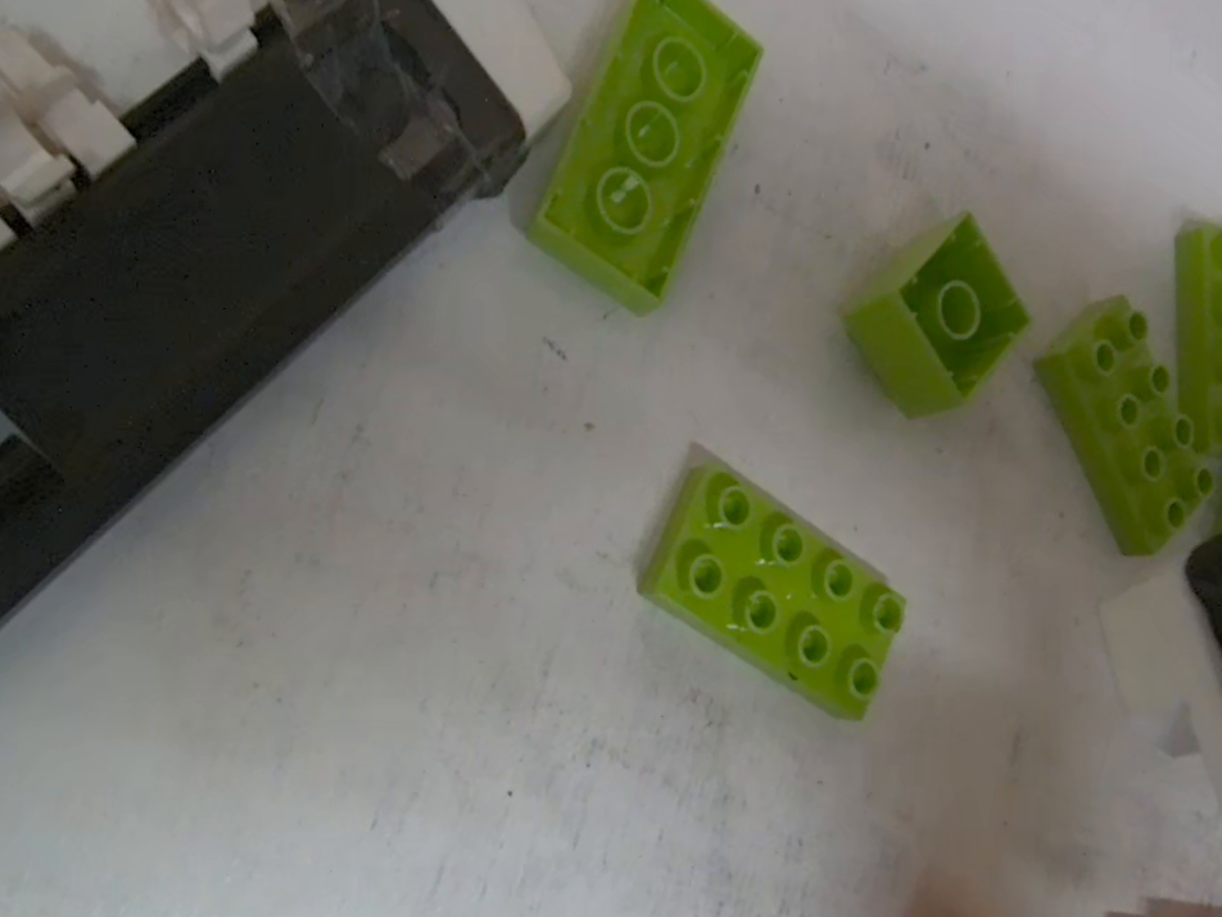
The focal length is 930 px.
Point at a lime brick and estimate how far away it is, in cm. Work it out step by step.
Position in the image: (748, 577)
Edges: (738, 654), (816, 531)
Span in pixels = sqrt((816 - 738)**2 + (654 - 531)**2) = 146 px
Physical span ~ 3.3 cm
Depth = focal length * physical span / span in pixels = 930 * 3.3 / 146 = 21.0 cm
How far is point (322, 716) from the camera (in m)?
0.18
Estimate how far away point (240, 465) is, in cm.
17.6
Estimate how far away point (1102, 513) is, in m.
0.27
